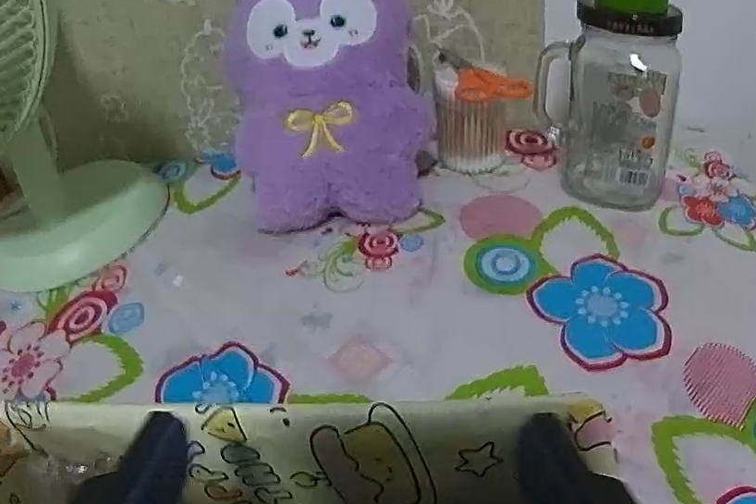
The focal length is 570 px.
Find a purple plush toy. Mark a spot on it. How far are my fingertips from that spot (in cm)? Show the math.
Where the fingertips would meet: at (355, 431), depth ≈ 12.9 cm
Purple plush toy: at (333, 127), depth ≈ 35.6 cm
Forward = object depth - fingertip depth = 35.6 - 12.9 = 22.7 cm
Right of the fingertips ≈ -1.3 cm
Down from the fingertips ≈ -13.1 cm
Straight-line distance = sqrt(forward^2 + right^2 + down^2) = sqrt(22.7^2 + (-1.3)^2 + (-13.1)^2) = 26.2 cm
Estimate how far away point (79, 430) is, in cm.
15.8
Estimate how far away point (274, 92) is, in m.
0.361
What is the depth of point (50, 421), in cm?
16.0
